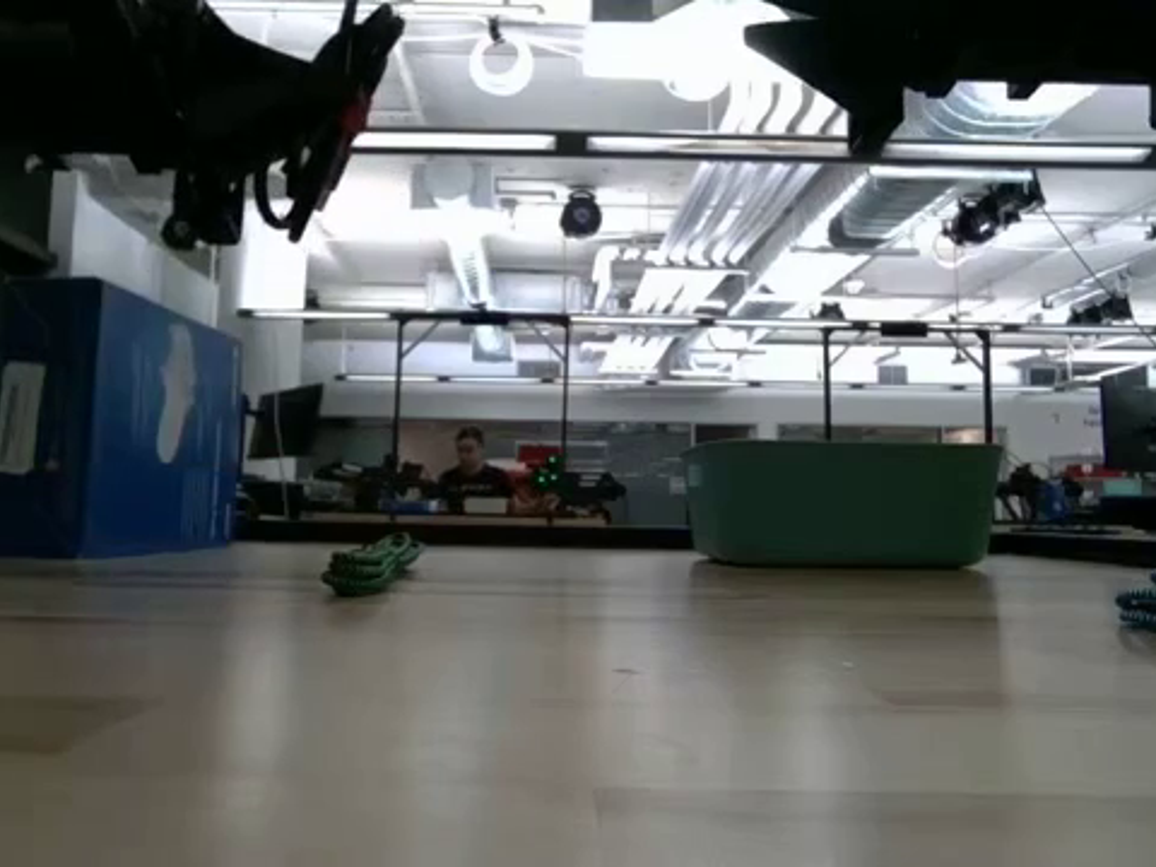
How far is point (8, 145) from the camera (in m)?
0.354
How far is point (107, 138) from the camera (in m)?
0.351
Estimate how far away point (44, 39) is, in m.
0.333
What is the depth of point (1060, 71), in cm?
38.0
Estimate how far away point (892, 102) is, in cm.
44.1
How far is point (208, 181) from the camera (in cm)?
42.9
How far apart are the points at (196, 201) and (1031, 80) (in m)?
0.431
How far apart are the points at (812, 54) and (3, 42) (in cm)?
37.8
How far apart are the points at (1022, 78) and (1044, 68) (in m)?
0.011
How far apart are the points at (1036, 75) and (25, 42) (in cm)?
46.4
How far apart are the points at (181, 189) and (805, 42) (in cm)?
33.6
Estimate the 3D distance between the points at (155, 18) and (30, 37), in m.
0.058
